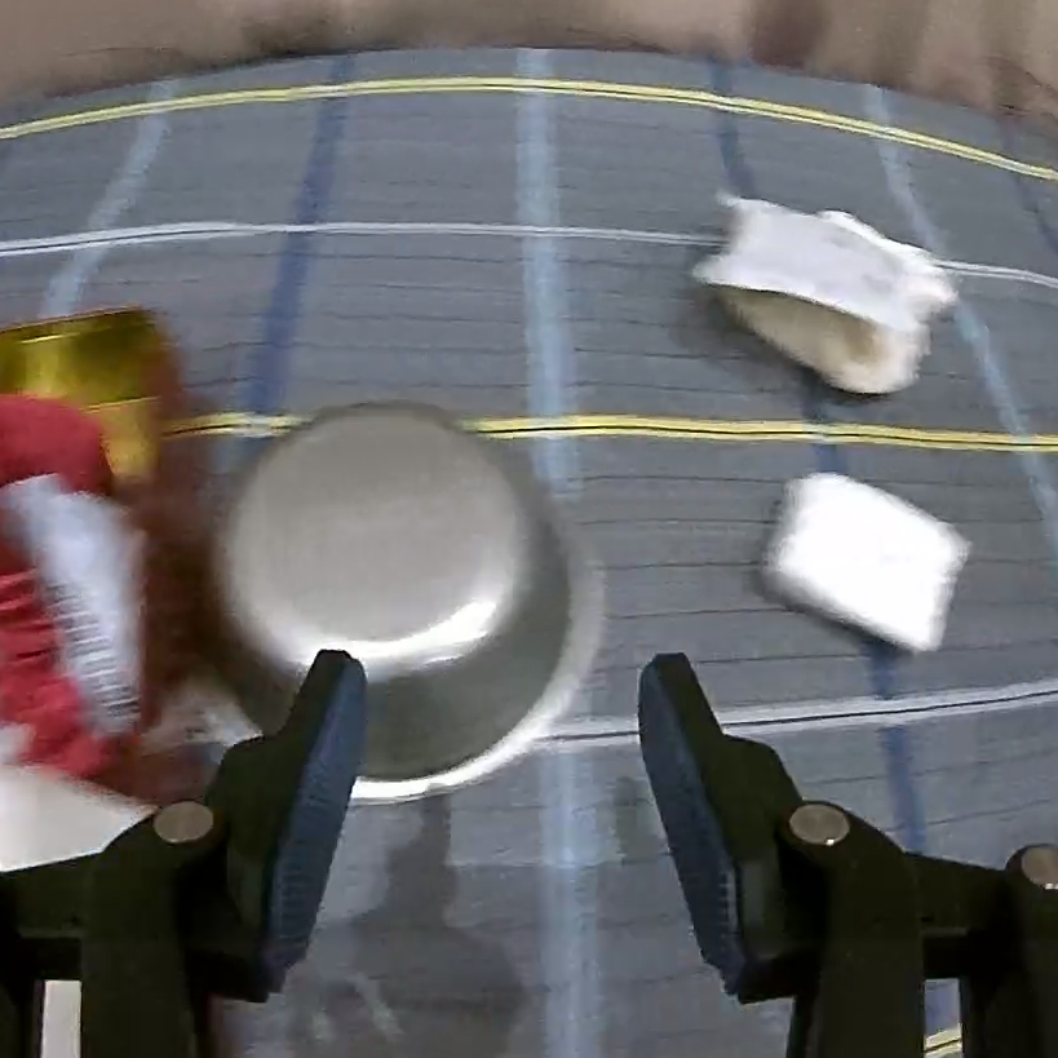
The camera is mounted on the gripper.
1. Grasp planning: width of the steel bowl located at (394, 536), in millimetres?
That'd be about 99 mm.
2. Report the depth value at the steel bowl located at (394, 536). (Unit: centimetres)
Its depth is about 20.3 cm.
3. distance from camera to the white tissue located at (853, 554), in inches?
Looks like 9.3 in.
